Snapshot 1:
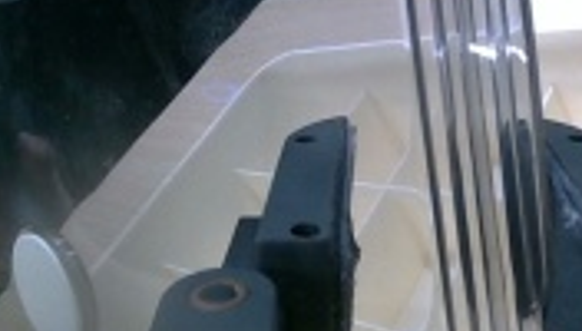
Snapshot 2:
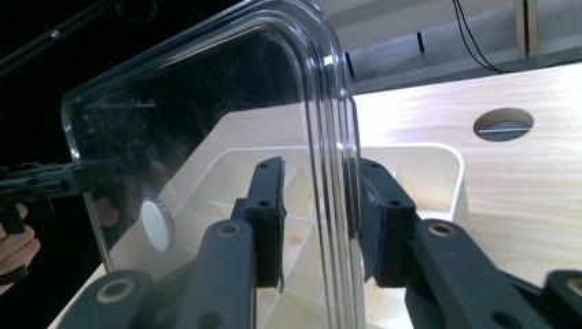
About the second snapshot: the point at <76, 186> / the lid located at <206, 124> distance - 6.4in.
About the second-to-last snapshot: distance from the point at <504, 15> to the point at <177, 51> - 4.7in.
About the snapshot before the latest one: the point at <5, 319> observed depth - 11.0in.
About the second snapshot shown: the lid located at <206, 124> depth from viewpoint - 7.6in.
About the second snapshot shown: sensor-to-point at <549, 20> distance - 47.7in.
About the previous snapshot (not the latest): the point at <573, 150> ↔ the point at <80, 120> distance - 6.7in.
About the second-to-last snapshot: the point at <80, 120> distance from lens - 9.0in.
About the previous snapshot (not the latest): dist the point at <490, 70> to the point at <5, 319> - 9.4in.
